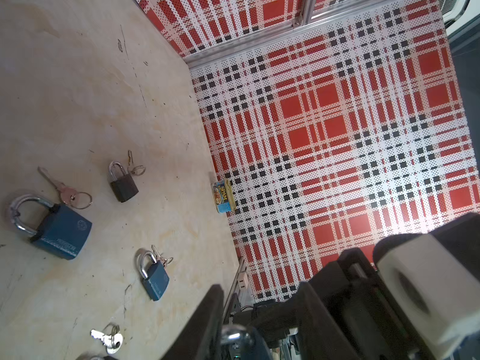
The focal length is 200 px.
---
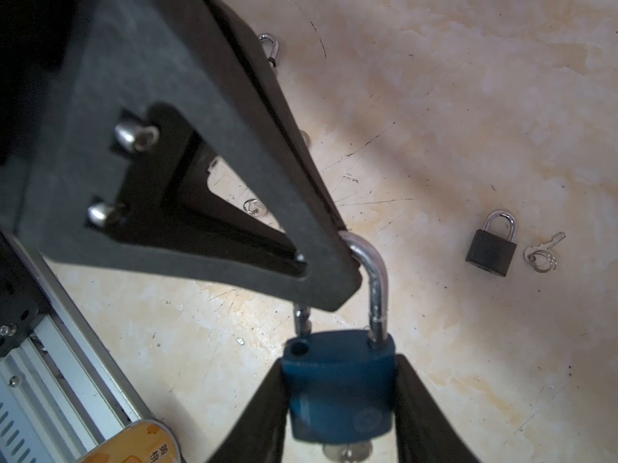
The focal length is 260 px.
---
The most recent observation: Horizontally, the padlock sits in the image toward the right.
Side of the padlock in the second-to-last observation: left.
